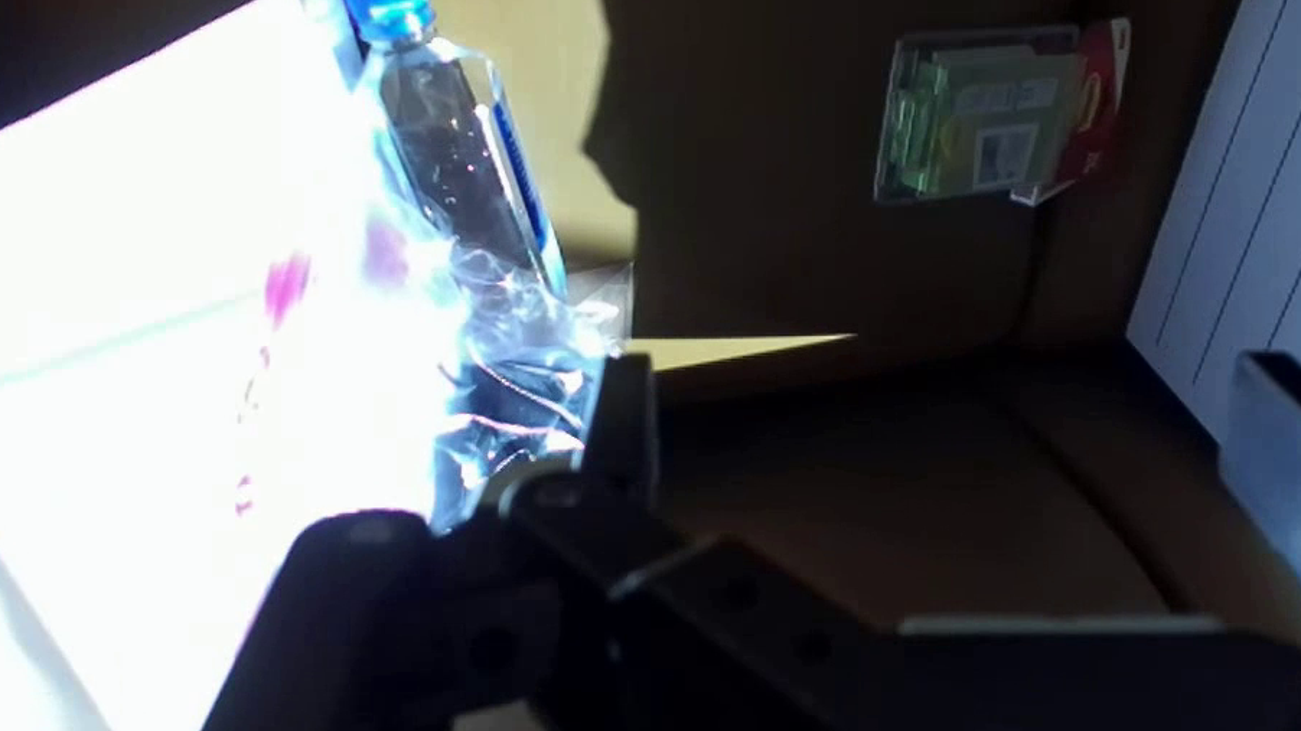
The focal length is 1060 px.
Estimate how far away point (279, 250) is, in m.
0.383
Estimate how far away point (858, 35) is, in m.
0.552
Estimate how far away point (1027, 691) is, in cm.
8.8
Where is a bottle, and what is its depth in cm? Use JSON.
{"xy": [426, 77], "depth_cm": 42.4}
